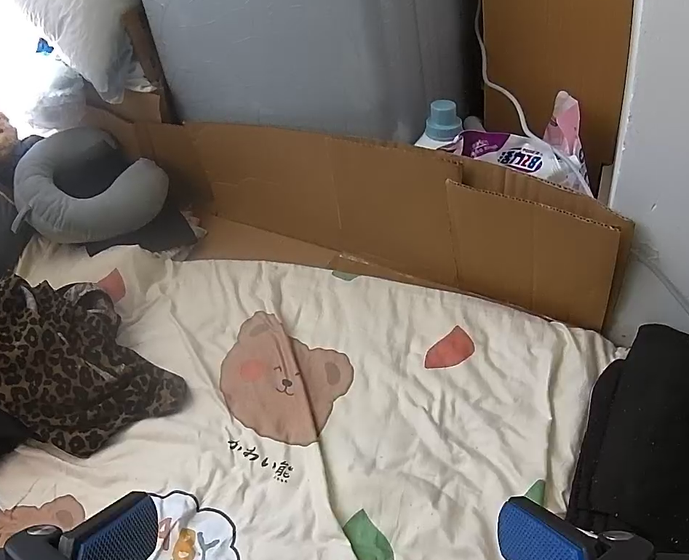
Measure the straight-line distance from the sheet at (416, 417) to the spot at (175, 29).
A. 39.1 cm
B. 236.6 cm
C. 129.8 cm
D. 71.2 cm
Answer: D. 71.2 cm
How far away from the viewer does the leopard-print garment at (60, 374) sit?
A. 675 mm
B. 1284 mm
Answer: A. 675 mm
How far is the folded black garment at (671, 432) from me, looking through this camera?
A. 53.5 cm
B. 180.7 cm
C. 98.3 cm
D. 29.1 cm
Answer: A. 53.5 cm
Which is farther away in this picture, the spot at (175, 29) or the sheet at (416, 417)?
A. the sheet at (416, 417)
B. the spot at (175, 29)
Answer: B. the spot at (175, 29)
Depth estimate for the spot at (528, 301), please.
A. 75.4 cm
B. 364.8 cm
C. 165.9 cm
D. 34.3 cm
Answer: A. 75.4 cm
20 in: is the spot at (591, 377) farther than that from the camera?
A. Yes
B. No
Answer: A. Yes
